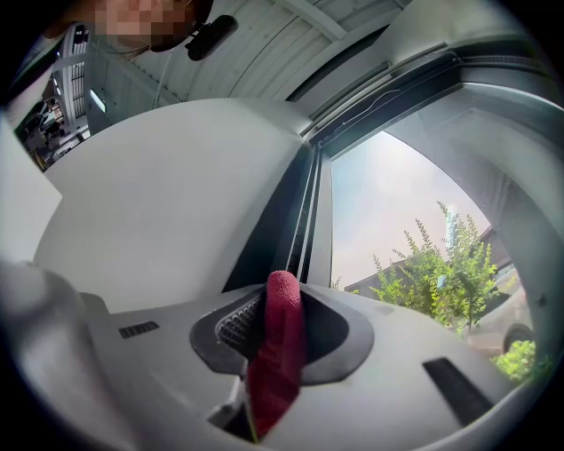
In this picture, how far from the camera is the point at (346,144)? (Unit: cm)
42.6 centimetres

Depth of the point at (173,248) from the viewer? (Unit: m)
0.107 metres

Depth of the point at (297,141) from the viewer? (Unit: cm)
43.6 centimetres

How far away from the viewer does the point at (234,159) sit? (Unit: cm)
20.0 centimetres

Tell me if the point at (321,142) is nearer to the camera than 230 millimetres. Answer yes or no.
no

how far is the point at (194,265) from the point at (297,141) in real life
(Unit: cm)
49.1 centimetres

